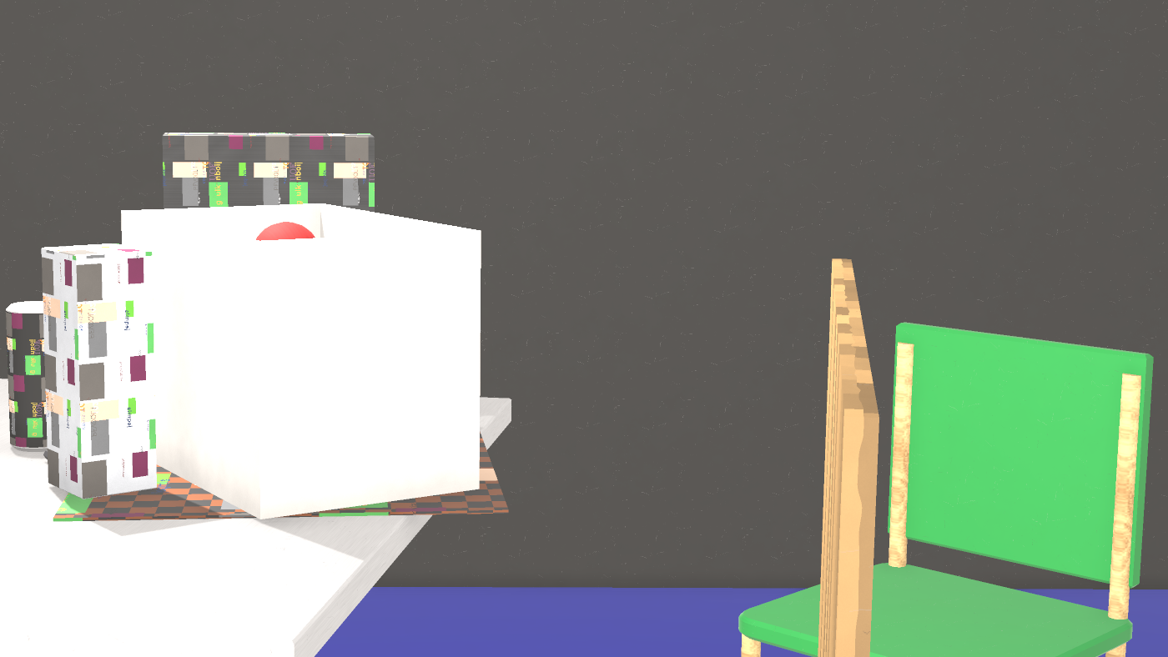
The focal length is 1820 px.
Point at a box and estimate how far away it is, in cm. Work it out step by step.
Location: (99, 368)
Opposite edges: (96, 244), (103, 495)
Size in the image = sqrt((103 - 96)^2 + (495 - 244)^2) = 251 px
Actual size: about 20.7 cm
Depth = focal length * actual size / size in the image = 1820 * 20.7 / 251 = 150.1 cm
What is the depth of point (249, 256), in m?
1.412
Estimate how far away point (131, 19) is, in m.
4.106
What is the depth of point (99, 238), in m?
4.177
